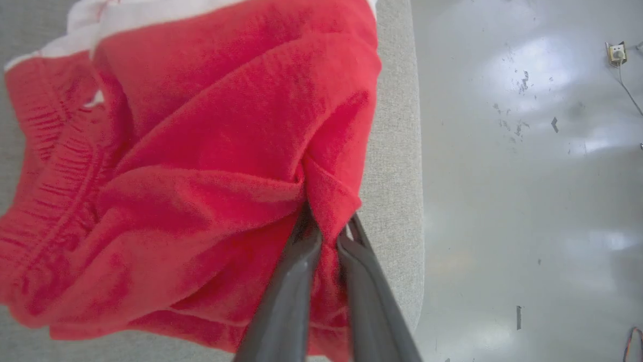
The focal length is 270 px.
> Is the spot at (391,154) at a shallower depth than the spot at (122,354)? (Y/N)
N
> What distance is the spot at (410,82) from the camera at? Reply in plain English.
It's about 232 millimetres away.
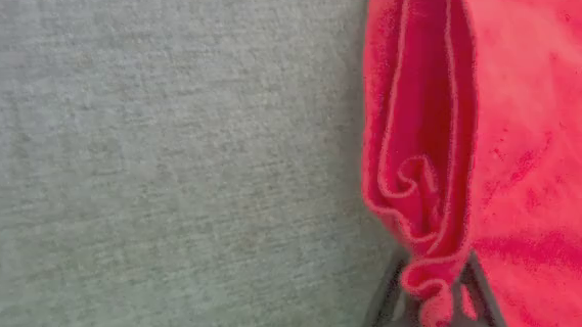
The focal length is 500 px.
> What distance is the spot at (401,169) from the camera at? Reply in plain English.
It's about 118 millimetres away.
